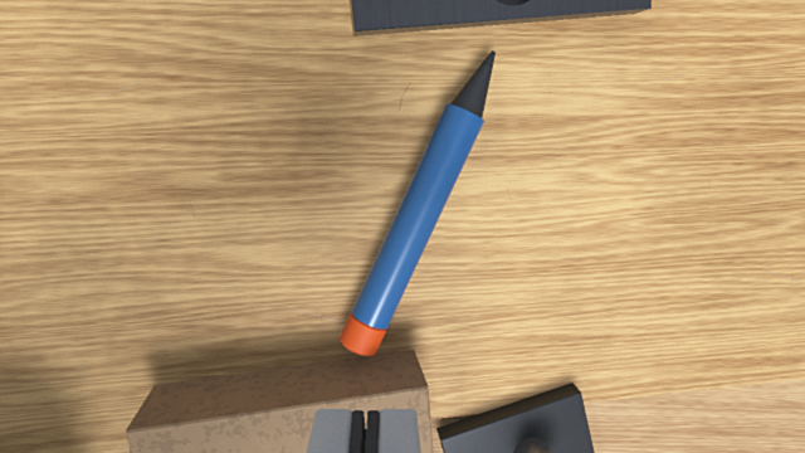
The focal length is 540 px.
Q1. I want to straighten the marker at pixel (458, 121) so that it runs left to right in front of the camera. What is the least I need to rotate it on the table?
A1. Approximately 65°.

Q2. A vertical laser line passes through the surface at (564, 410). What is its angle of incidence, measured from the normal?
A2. Approximately 0°.

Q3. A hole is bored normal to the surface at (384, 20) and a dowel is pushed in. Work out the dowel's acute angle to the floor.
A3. Approximately 89°.

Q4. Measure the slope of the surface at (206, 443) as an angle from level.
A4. Approximately 0°.

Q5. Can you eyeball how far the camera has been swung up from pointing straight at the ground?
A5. Approximately 14°.

